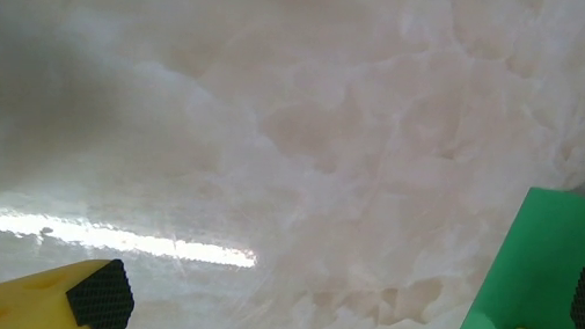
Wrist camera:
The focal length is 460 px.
The green sheet near <562, 232> is on the left or the right of the end effector? Tell me briefly.
Answer: The green sheet near <562, 232>? right.
From the fingertips, how far forward (along the gripper axis) is the green sheet near <562, 232>? Tell me briefly.
Answer: 13 cm or so.
